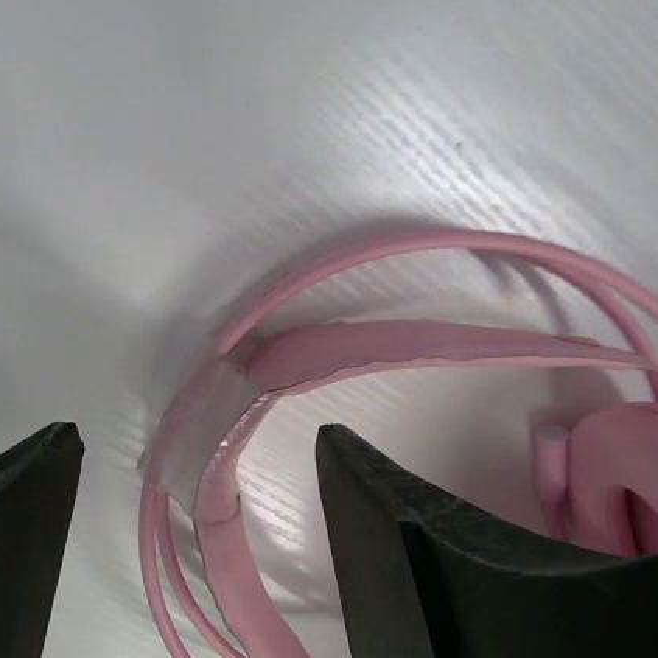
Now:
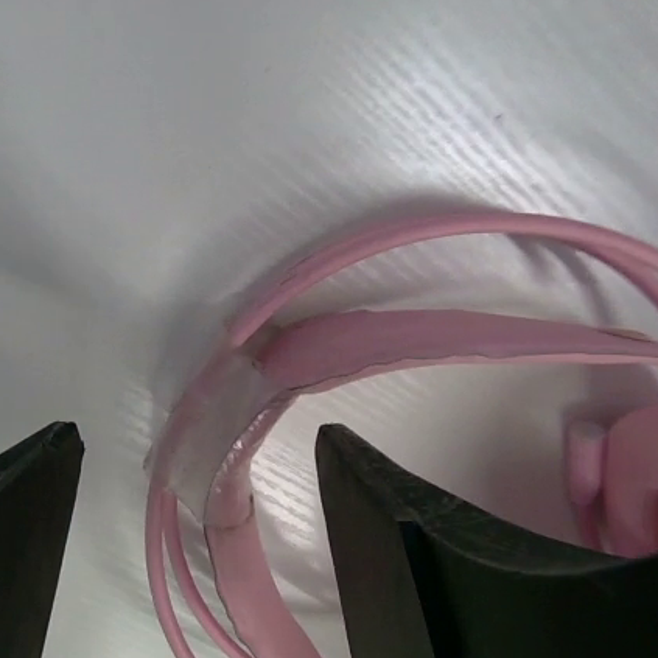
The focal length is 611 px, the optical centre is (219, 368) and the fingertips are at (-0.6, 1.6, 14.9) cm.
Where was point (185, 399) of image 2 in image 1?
[176, 403]
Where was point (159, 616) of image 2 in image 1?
[154, 616]
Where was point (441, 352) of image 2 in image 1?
[408, 356]
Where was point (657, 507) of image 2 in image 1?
[618, 504]
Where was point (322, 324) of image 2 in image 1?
[302, 334]
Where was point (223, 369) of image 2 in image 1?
[210, 375]
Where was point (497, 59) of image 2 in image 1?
[456, 94]
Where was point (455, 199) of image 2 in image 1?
[421, 219]
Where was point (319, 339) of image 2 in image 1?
[299, 348]
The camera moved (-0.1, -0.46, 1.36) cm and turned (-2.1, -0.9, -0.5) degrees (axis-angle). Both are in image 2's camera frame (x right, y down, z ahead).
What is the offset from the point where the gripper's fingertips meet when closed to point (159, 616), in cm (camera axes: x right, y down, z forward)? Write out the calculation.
Same point in image 1: (154, 616)
Lens distortion: small
Corrected for the turn = (154, 616) rotated by (2.1, 0.9, 0.5) degrees = (163, 589)
Parallax in y = 589 − 616 = -27 px
Pixels from centre = 589 − 368 = 221 px
Depth = (focal length × move down − pixels from centre × move ahead) ÷ parallax = (611 × (-0.46) − 221 × 1.36) ÷ (-27) = (-281.06 − 300.56) ÷ (-27) = -581.62 ÷ (-27) = 21.5 cm
Right of the camera = (x − centre x) × depth ÷ focal length = (159 − 219) × 21.5 ÷ 611 = -2.1 cm
Down from the camera = (y − centre y) × depth ÷ focal length = (616 − 368) × 21.5 ÷ 611 = 8.7 cm
From the fingertips = (right, down, depth) − fingertips = (-2.1, 8.7, 21.5) − (-0.6, 1.6, 14.9) = (-1.5, 7.1, 6.6) cm
Between the fingers? no
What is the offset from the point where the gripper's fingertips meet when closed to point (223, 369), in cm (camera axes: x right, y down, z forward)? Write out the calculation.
Same point in image 1: (210, 375)
Lens distortion: small
Corrected for the turn = (210, 375) rotated by (2.1, 0.9, 0.5) degrees = (220, 353)
Parallax in y = 353 − 369 = -16 px
Pixels from centre = 353 − 368 = -15 px
Depth = (focal length × move down − pixels from centre × move ahead) ÷ parallax = (611 × (-0.46) − (-15) × 1.36) ÷ (-16) = (-281.06 − (-20.4)) ÷ (-16) = -260.66 ÷ (-16) = 16.3 cm
Right of the camera = (x − centre x) × depth ÷ focal length = (223 − 219) × 16.3 ÷ 611 = 0.1 cm
Down from the camera = (y − centre y) × depth ÷ focal length = (369 − 368) × 16.3 ÷ 611 = 0.0 cm
From the fingertips = (right, down, depth) − fingertips = (0.1, 0.0, 16.3) − (-0.6, 1.6, 14.9) = (0.7, -1.6, 1.4) cm
Between the fingers? no
